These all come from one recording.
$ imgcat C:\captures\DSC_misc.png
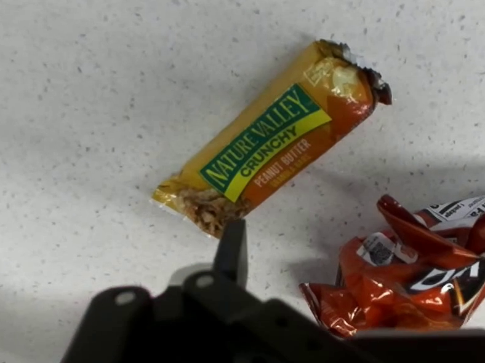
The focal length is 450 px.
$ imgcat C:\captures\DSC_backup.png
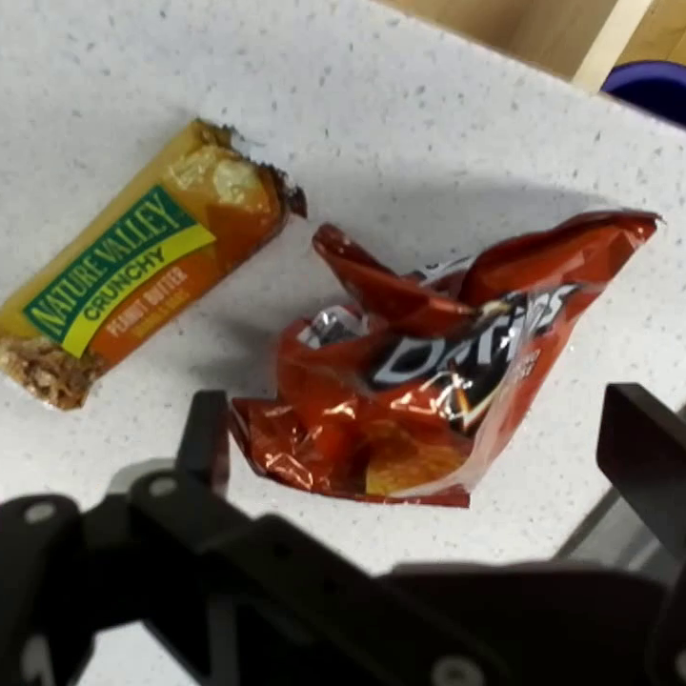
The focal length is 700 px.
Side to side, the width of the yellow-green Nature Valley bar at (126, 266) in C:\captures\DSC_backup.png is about 4 cm.
